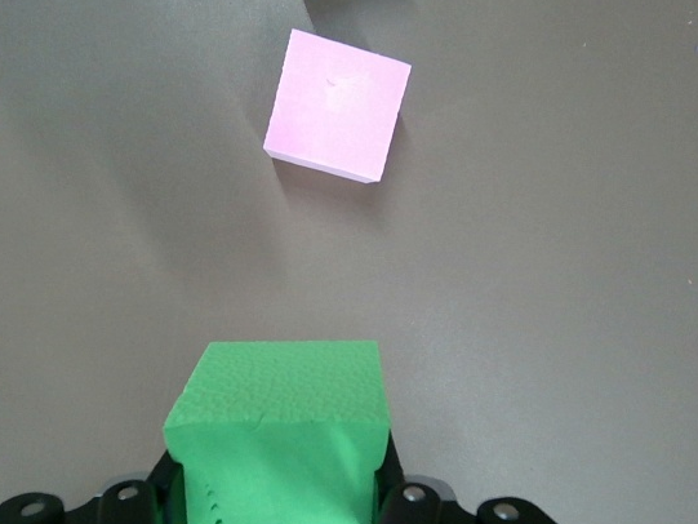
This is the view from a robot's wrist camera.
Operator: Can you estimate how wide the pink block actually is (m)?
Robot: around 0.060 m
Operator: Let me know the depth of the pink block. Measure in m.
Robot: around 0.250 m
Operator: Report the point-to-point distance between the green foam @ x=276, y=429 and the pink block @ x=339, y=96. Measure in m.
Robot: around 0.183 m
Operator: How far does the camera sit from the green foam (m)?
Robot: around 0.121 m
